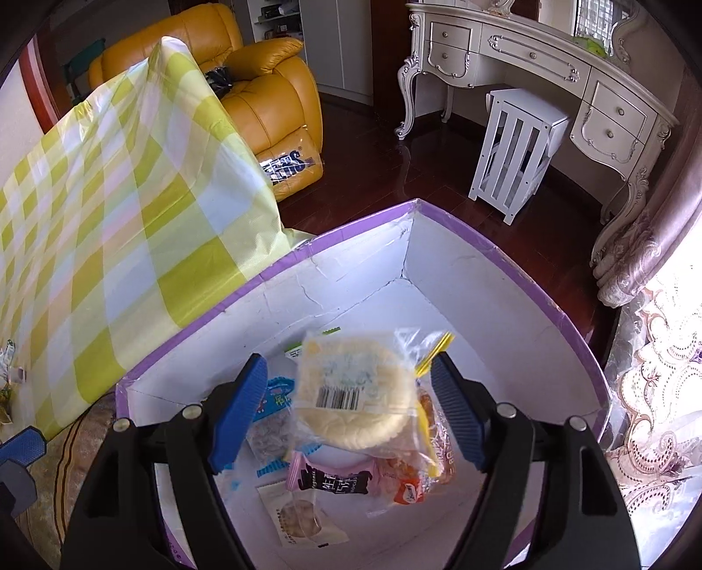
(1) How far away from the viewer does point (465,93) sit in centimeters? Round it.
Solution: 117 centimetres
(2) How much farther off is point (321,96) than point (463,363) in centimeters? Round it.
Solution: 152 centimetres
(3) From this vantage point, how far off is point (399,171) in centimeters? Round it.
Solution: 115 centimetres
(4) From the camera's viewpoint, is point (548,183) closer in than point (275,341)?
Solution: No
